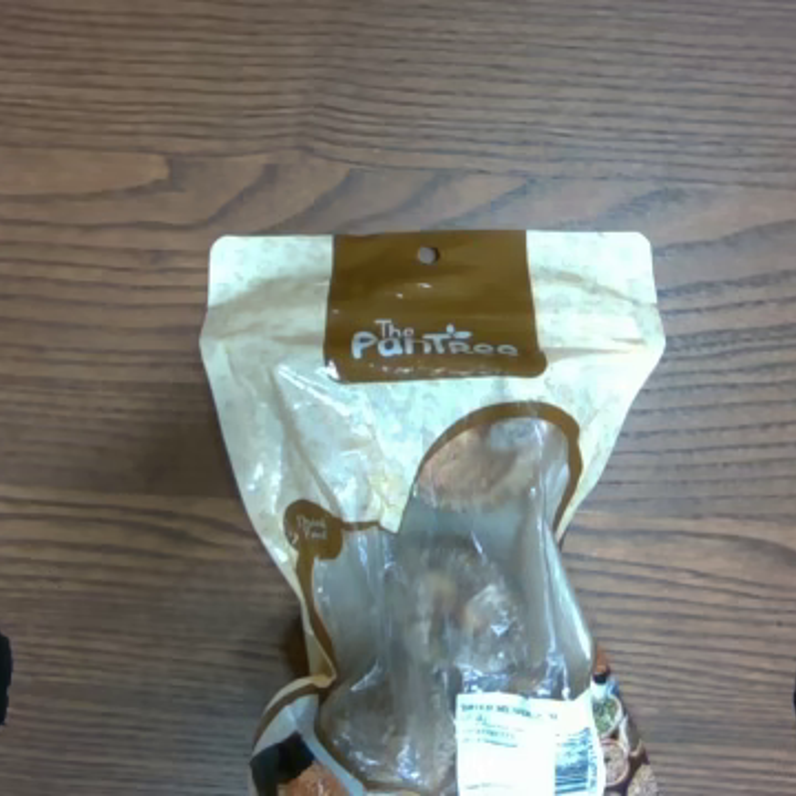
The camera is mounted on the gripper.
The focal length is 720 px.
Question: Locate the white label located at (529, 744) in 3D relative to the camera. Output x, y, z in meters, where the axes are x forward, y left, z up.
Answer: (0.229, -0.046, -0.111)

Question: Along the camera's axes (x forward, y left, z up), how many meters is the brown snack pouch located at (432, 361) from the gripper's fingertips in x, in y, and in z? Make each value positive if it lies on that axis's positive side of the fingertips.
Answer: (0.131, -0.015, 0.045)

